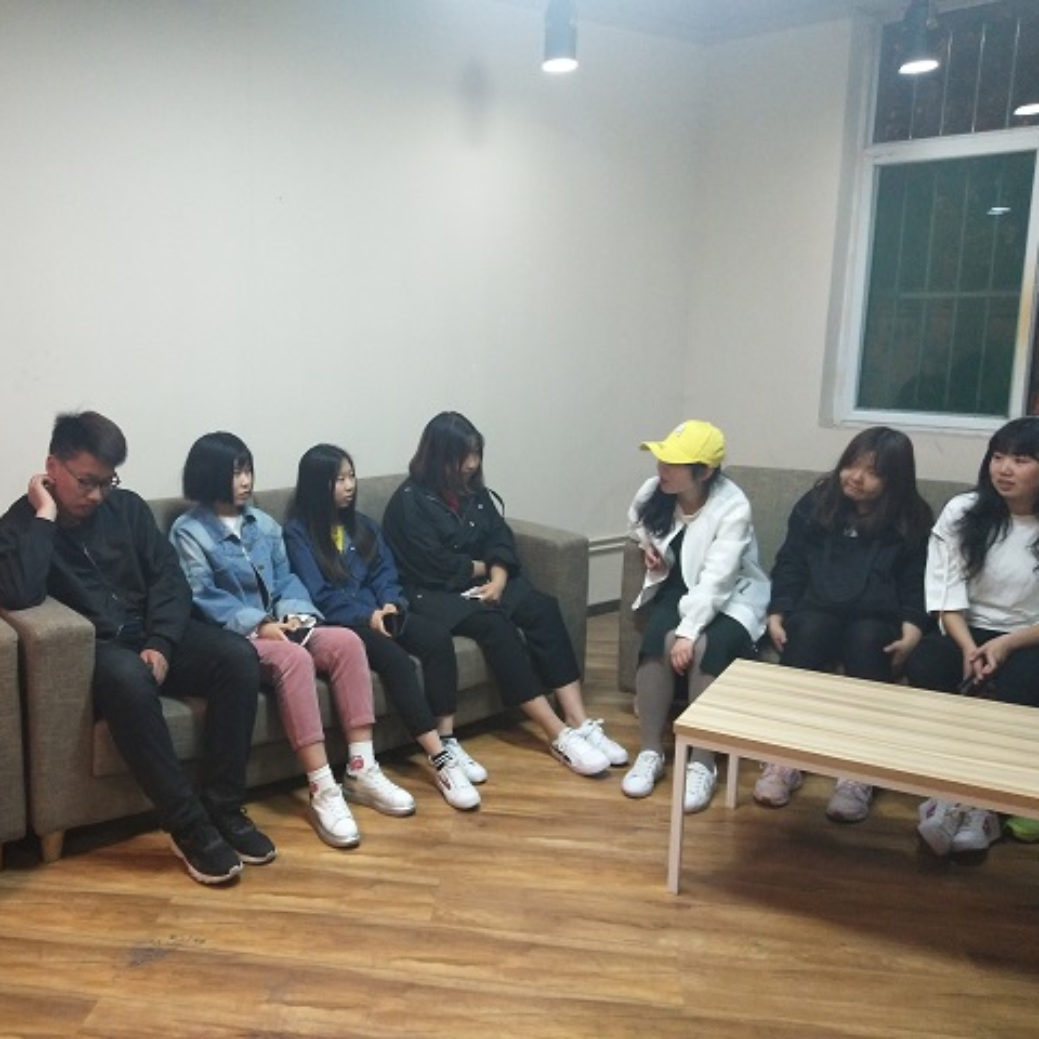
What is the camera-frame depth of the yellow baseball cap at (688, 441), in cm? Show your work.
Edge pixels: (640, 444), (726, 452)
Real size parallel to the image plane ≈ 26.8 cm
Apparent size = sqrt((726 - 640)^2 + (452 - 444)^2) = 86 px
Focal length ≈ 1040 px
Depth = focal length * real size / apparent size = 1040 * 26.8 / 86 = 324.1 cm
